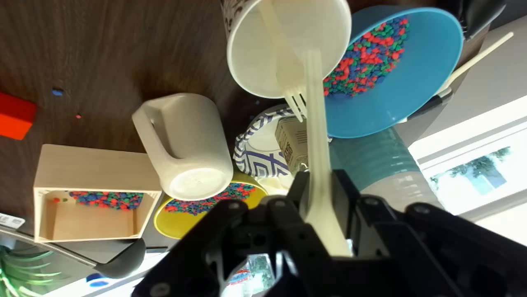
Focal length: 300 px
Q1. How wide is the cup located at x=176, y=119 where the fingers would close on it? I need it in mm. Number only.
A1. 88

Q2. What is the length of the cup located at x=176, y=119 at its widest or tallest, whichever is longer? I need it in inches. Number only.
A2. 4.9

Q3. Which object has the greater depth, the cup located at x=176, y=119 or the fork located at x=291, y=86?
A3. cup

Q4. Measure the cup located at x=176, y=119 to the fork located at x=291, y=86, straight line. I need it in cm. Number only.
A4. 15.9

